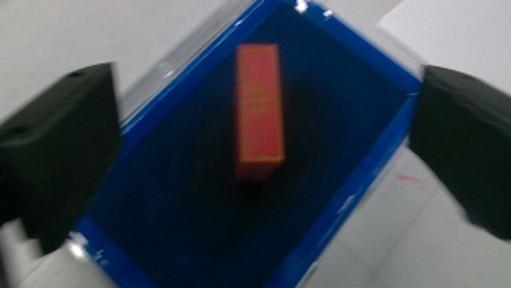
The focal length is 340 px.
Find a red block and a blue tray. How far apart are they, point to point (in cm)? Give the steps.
Red block: at (260, 87), depth ~ 10.2 cm
Blue tray: at (196, 238), depth ~ 11.8 cm
Gap across the image ~ 5.5 cm
Depth gap = 11.8 - 10.2 = 1.6 cm
Distance = sqrt(gap across the image**2 + depth gap**2) = sqrt(5.5**2 + 1.6**2) = 5.7 cm
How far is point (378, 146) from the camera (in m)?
0.130
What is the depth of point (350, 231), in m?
0.134
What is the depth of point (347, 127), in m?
0.133
